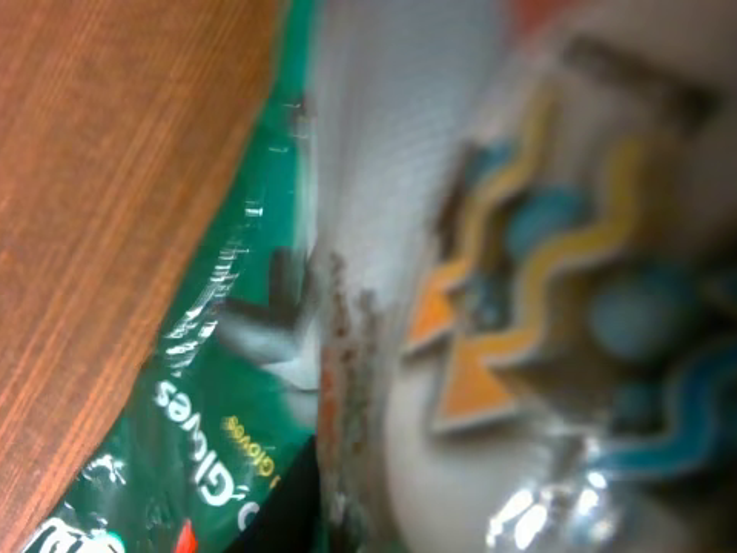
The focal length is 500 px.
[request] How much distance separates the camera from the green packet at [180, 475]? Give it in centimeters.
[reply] Approx. 14.8 cm
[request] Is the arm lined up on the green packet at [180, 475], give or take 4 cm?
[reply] No
